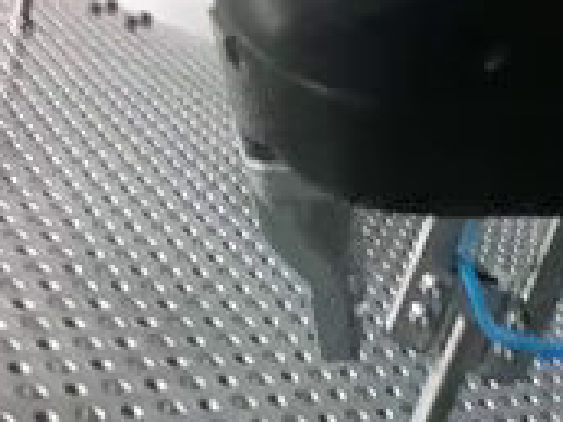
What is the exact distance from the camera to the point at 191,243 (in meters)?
0.49

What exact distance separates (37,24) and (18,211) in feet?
1.08

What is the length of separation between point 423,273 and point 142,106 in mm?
483

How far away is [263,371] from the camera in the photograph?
39.6cm

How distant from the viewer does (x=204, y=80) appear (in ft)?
2.53

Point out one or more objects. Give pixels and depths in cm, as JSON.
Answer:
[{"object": "forked clip", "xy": [489, 286], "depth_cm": 20.2}]

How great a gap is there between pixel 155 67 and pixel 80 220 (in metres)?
0.30

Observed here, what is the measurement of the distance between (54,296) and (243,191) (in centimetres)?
18.9

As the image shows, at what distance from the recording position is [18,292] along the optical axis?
40.0 centimetres

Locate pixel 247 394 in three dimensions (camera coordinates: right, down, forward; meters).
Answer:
(-0.013, 0.069, 0.377)

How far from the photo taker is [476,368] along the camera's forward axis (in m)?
0.21

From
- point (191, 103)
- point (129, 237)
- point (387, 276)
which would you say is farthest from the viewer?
point (191, 103)

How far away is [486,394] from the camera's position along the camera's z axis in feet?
1.41

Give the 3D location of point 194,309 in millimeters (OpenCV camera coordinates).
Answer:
(-36, 41, 429)

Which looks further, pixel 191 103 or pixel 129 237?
pixel 191 103

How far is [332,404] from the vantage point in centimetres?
38.6

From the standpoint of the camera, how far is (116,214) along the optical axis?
0.50 metres
